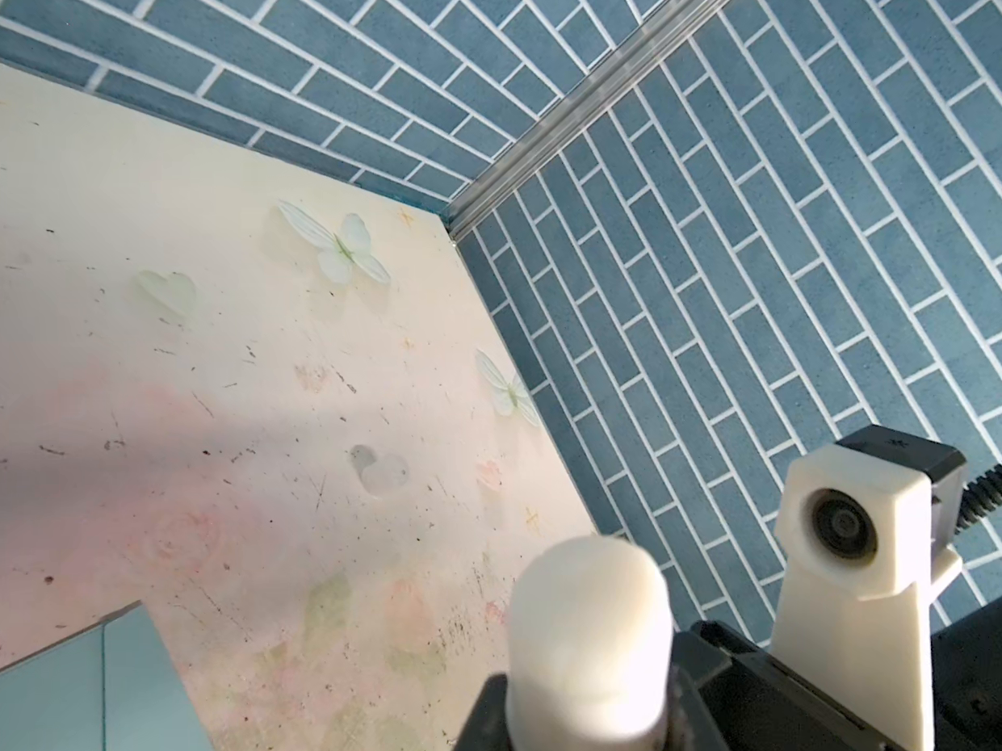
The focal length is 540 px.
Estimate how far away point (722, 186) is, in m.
0.65
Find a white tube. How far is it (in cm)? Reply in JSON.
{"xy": [589, 620], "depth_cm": 7.0}
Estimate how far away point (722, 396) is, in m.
0.67
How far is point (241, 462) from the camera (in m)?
0.34
